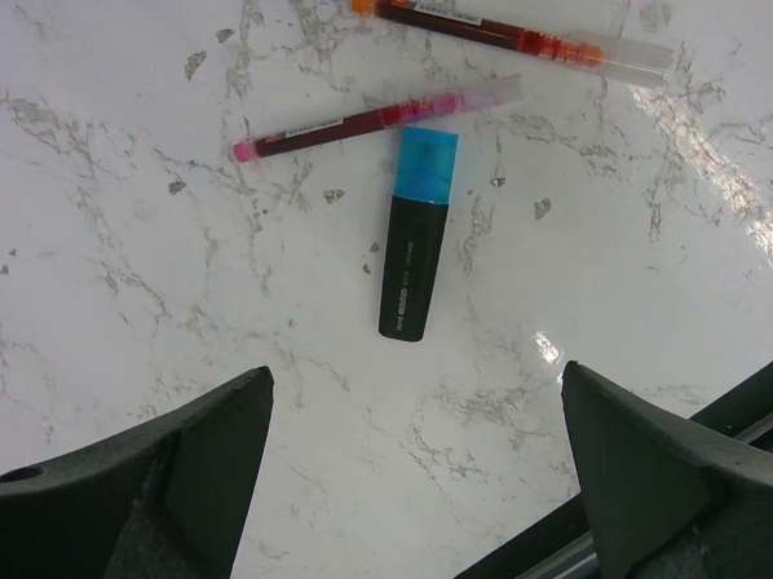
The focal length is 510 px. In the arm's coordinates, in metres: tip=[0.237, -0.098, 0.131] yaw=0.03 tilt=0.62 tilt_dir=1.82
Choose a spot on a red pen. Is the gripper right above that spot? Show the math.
Red pen: pixel (489, 93)
Going straight down, the gripper lands at: (454, 284)
Error right in the image ≈ 0.016 m
Error up in the image ≈ 0.090 m
Image right, in the arm's axes = (cos(yaw), sin(yaw)) = (cos(0.03), sin(0.03)) = (1.000, 0.030)
Image up, in the arm's axes = (-sin(yaw), cos(yaw)) = (-0.030, 1.000)
Move = error right * image right + error up * image up = 0.016 * (1.000, 0.030) + 0.090 * (-0.030, 1.000) = (0.013, 0.090) m
Goal = tip + move = (0.237, -0.098) + (0.013, 0.090) = (0.250, -0.008) m
Length of the move = sqrt(0.013^2 + 0.090^2) = 0.091 m
Lined up (within 0.02 m)? 0.091 >= 0.02, so no
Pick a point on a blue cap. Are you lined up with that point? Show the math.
Blue cap: pixel (429, 151)
Going straight down, the gripper lands at: (454, 284)
Error right in the image ≈ -0.011 m
Error up in the image ≈ 0.065 m
Image right, in the arm's axes = (cos(yaw), sin(yaw)) = (cos(0.03), sin(0.03)) = (1.000, 0.030)
Image up, in the arm's axes = (-sin(yaw), cos(yaw)) = (-0.030, 1.000)
Move = error right * image right + error up * image up = -0.011 * (1.000, 0.030) + 0.065 * (-0.030, 1.000) = (-0.013, 0.065) m
Goal = tip + move = (0.237, -0.098) + (-0.013, 0.065) = (0.224, -0.033) m
Length of the move = sqrt((-0.013)^2 + 0.065^2) = 0.066 m
Lined up (within 0.02 m)? 0.066 >= 0.02, so no
